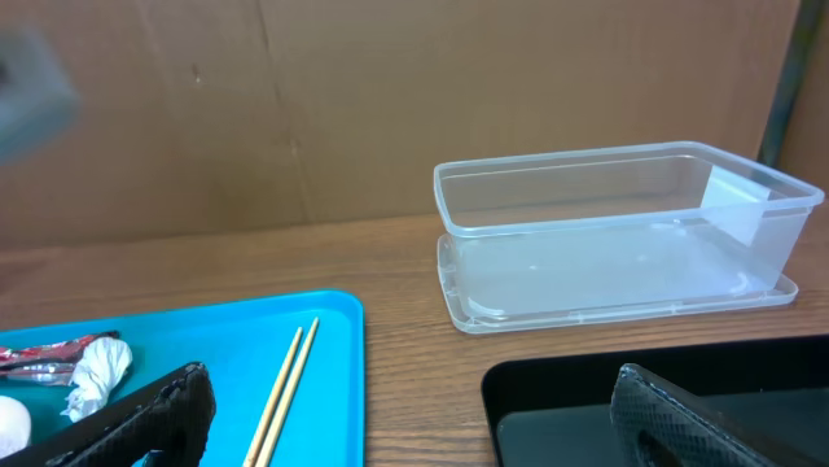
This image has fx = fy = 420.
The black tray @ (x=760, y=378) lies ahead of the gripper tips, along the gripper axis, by 15.6 centimeters.
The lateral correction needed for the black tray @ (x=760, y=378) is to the right.
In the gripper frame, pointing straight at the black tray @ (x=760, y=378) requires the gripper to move down.
